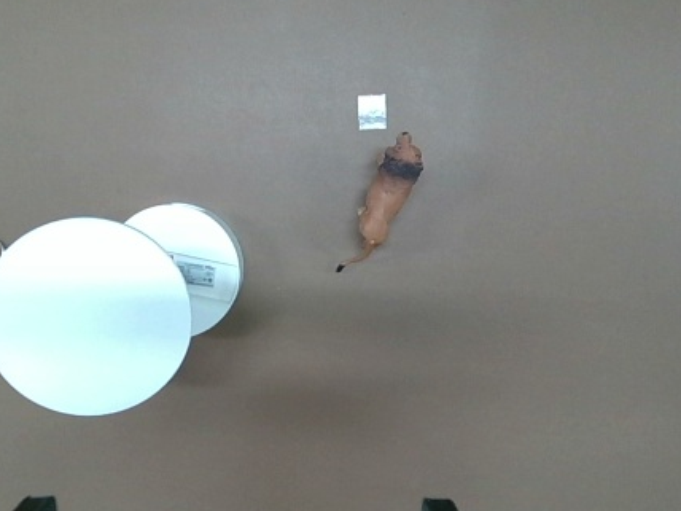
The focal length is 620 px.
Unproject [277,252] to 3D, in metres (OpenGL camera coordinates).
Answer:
(-0.057, 0.003, -0.557)

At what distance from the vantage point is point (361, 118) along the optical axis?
21.64 inches

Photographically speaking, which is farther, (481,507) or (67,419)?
(481,507)

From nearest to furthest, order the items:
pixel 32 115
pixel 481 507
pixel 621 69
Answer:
pixel 32 115 < pixel 621 69 < pixel 481 507

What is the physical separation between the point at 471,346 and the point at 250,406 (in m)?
0.21

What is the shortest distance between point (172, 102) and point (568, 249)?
0.38m

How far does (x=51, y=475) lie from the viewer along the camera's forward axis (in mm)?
564

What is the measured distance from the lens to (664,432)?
60.2 cm

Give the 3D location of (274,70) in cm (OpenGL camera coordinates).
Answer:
(-5.8, 16.0, -53.9)

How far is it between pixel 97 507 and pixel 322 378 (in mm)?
255

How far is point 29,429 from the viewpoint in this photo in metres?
0.56

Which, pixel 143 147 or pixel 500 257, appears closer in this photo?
pixel 143 147

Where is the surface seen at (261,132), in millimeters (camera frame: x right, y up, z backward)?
(-70, 108, -544)

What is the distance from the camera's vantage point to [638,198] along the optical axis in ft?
1.89

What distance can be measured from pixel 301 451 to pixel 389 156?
0.29m

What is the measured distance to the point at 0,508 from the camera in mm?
563

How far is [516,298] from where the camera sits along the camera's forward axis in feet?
1.90

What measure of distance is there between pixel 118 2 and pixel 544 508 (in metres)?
0.61

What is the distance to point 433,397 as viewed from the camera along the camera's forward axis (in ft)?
1.91

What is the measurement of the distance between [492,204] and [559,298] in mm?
107

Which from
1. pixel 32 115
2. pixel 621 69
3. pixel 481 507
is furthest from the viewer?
pixel 481 507

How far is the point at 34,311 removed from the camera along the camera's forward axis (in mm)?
325
